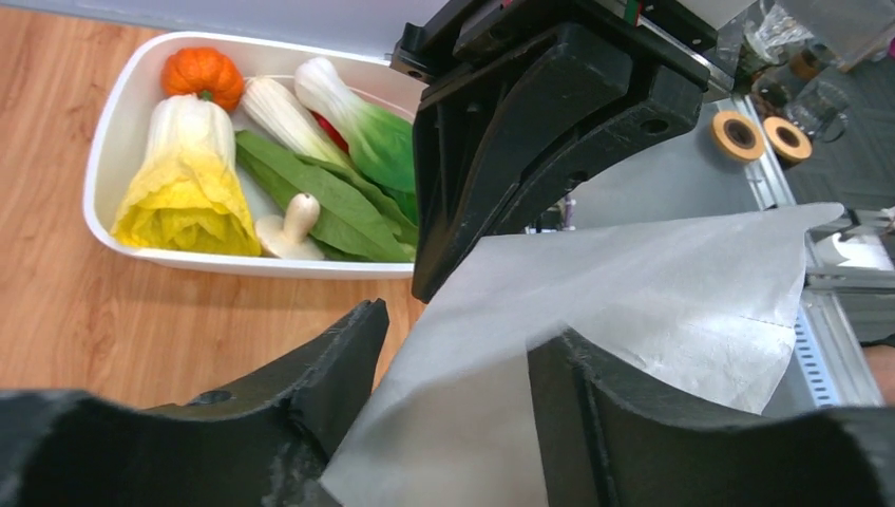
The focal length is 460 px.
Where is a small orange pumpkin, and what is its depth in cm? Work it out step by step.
Location: (202, 73)
Endpoints: (198, 98), (211, 46)
Apparent span = √((211 − 198)² + (98 − 46)²) = 54 px
Real span ≈ 5.8 cm
Distance = focal length × real span / apparent span = 460 × 5.8 / 54 = 49.4 cm
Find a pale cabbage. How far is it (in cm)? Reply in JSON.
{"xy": [191, 180], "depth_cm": 40.4}
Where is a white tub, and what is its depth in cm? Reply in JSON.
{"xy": [110, 127], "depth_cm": 43.2}
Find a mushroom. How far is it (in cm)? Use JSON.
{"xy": [291, 227], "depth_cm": 45.4}
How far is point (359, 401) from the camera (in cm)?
12.0
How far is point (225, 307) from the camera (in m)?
0.464
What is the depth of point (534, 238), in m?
0.157
